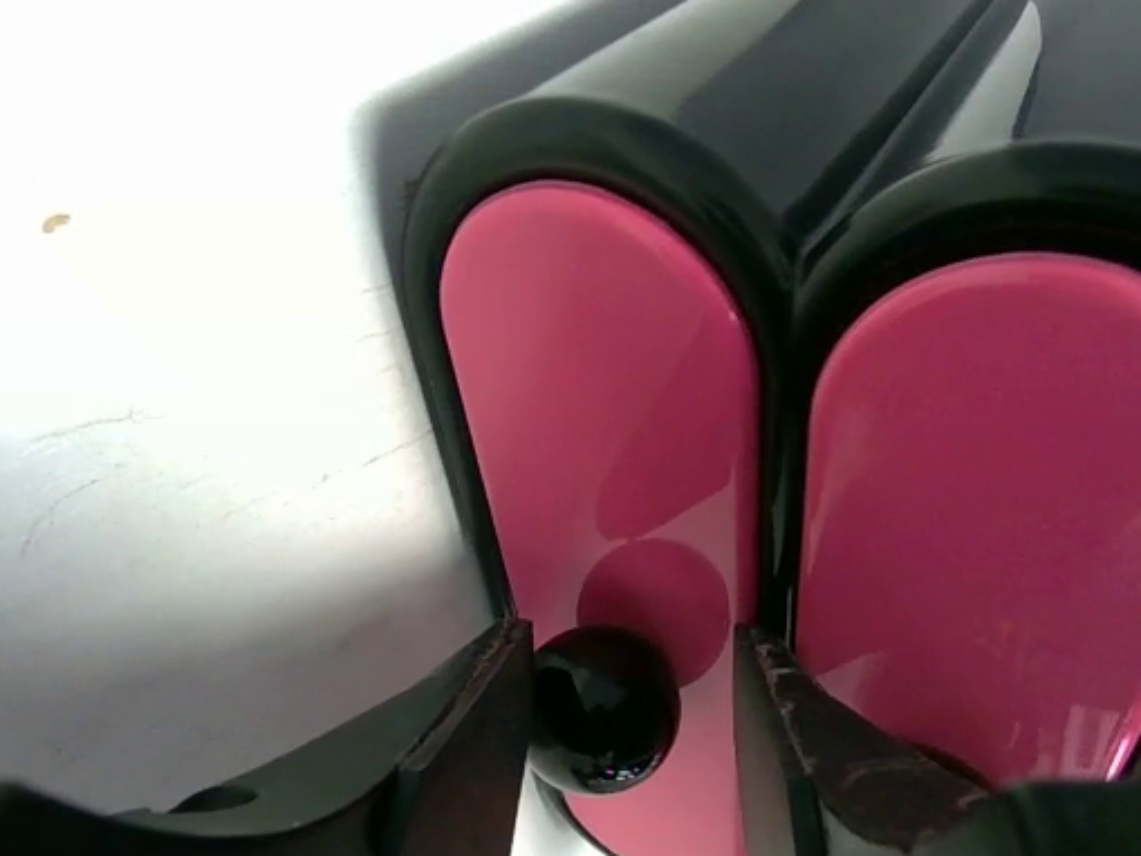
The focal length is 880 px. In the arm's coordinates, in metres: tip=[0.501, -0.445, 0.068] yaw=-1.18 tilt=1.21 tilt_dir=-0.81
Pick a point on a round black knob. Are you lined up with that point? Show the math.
Round black knob: pixel (606, 693)
Where the gripper would land if lowered straight down: (630, 638)
Error right in the image: about -0.005 m
Error up in the image: about -0.009 m
Image right, in the arm's axes = (cos(yaw), sin(yaw)) = (cos(-1.18), sin(-1.18)) = (0.381, -0.925)
Image up, in the arm's axes = (-sin(yaw), cos(yaw)) = (0.925, 0.381)
Move = error right * image right + error up * image up = -0.005 * (0.381, -0.925) + (-0.009) * (0.925, 0.381) = (-0.010, 0.001) m
Target = tip + move = (0.501, -0.445) + (-0.010, 0.001) = (0.491, -0.444) m
Length of the move = sqrt((-0.010)^2 + 0.001^2) = 0.010 m
Lined up (within 0.02 m)? 0.010 < 0.02, so yes
